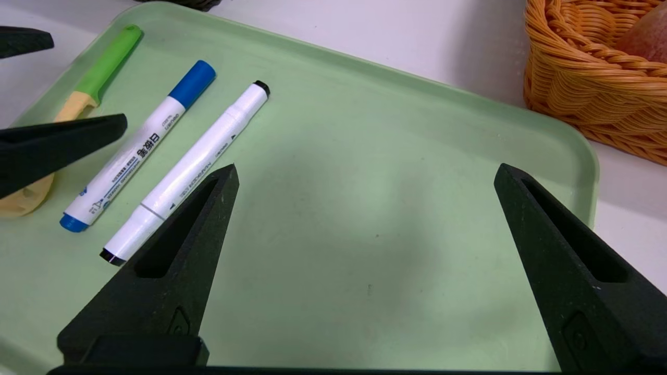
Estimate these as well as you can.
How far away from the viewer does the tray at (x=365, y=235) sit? Its depth is about 216 millimeters.
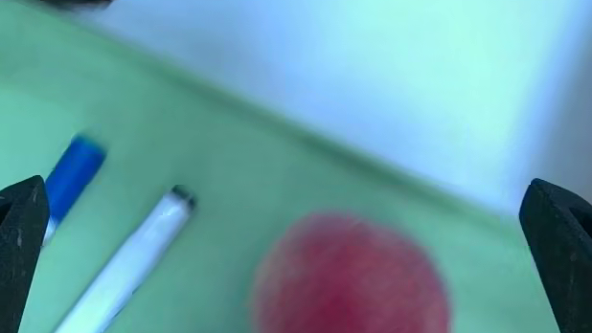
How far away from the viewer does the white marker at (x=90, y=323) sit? Its depth is about 241 millimeters.
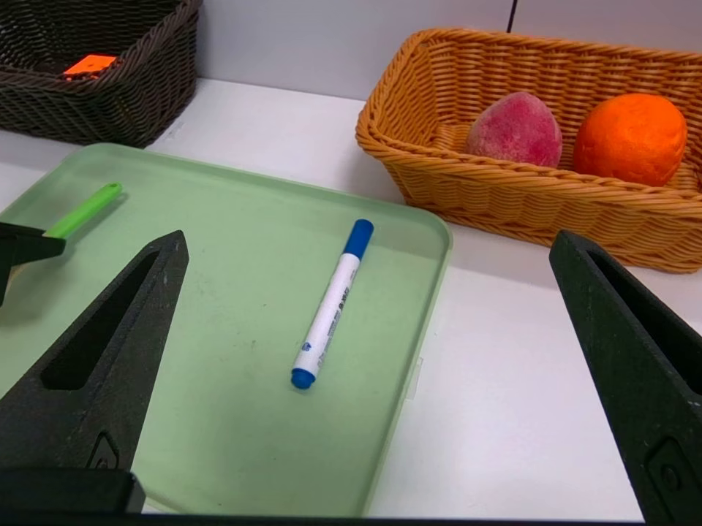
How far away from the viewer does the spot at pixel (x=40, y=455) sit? Its depth is about 63 millimeters.
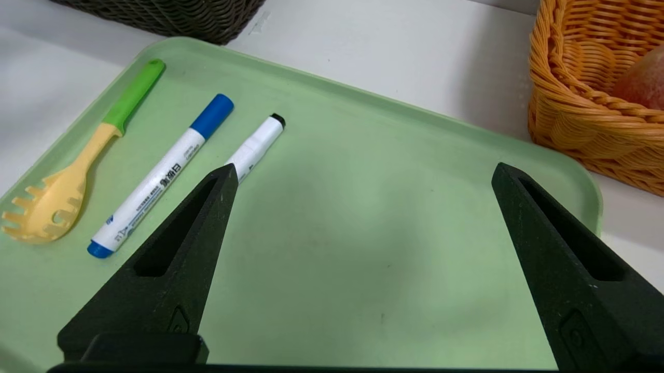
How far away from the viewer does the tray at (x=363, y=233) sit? Its depth is about 232 millimeters.
